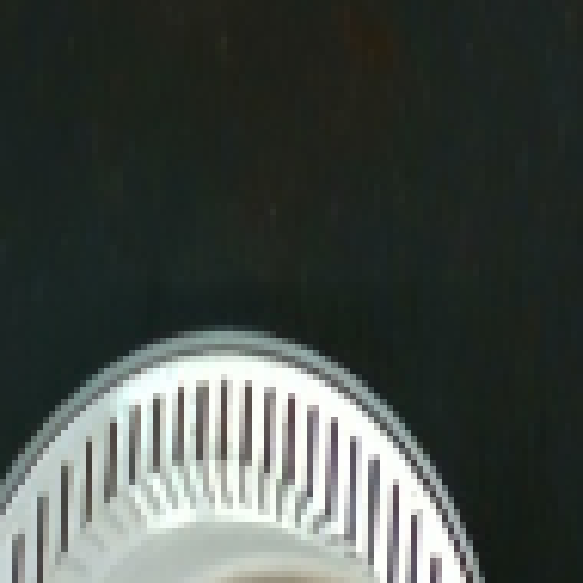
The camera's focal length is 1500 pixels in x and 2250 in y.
range to the surface at x=567, y=573 (centimetres): 42.7
Euclidean distance the surface at x=567, y=573 to the surface at x=248, y=9 (centimetres): 13.7
the surface at x=266, y=70 camera depth (centimetres): 40.8
depth at the surface at x=322, y=383 (centimetres): 38.8
depth at the surface at x=451, y=58 (centimetres): 41.8
lens-to-surface at x=88, y=340 distance (centimetres): 39.9
